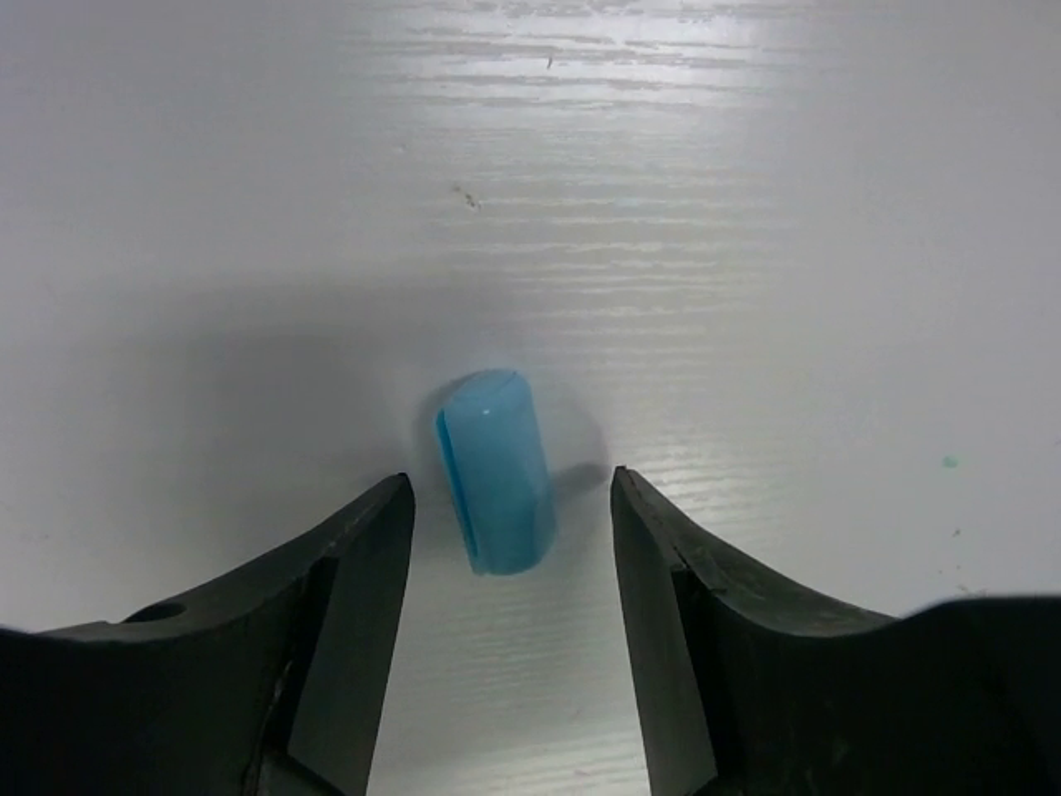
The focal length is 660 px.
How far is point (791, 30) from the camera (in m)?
0.135
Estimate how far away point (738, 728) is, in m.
0.063
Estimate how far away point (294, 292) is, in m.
0.137
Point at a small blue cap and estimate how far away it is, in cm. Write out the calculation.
Pixel: (488, 423)
Edge pixels: (475, 375), (518, 571)
Size in pixels = sqrt((518 - 475)**2 + (571 - 375)**2) = 201 px
Actual size ~ 4.7 cm
Distance = focal length * actual size / size in pixels = 660 * 4.7 / 201 = 15.4 cm
